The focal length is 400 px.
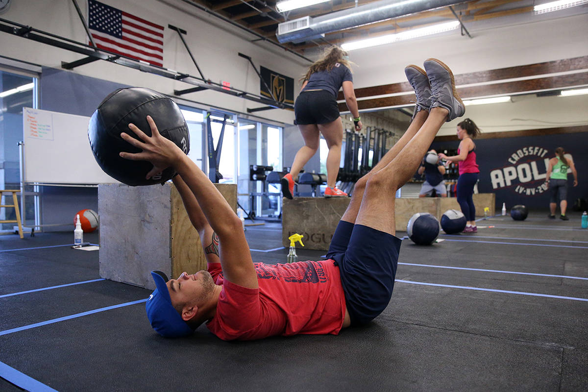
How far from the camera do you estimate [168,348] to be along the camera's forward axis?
4.88 ft

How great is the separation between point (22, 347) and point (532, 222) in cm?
904

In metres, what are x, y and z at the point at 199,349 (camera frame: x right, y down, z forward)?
(-0.35, 0.57, 1.47)

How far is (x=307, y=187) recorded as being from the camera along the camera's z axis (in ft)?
39.5

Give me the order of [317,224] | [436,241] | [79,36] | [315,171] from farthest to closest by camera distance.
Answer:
[315,171] → [79,36] → [436,241] → [317,224]

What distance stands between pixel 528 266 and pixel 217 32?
8.25 meters

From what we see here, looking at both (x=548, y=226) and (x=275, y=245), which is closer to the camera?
(x=275, y=245)

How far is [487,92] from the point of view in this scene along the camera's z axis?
370 inches

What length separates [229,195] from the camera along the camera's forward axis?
271 cm

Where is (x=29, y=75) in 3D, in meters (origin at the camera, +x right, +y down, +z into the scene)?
(-4.00, -1.82, 5.98)

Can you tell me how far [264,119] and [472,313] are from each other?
935 cm

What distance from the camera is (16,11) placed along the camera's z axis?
564 centimetres

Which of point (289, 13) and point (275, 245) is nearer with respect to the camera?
point (275, 245)

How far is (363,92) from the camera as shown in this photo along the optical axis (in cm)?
1089

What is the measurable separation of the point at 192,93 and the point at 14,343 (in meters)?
7.56

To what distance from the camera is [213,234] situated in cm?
175

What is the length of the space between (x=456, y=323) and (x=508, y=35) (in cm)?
953

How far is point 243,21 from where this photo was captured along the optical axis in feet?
31.0

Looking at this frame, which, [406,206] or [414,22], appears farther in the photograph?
[414,22]

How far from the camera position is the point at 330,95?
11.6ft

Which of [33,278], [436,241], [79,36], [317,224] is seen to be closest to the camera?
[33,278]

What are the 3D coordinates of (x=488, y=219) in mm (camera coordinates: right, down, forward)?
(4549, 545, 9289)

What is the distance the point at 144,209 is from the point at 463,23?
30.4 ft
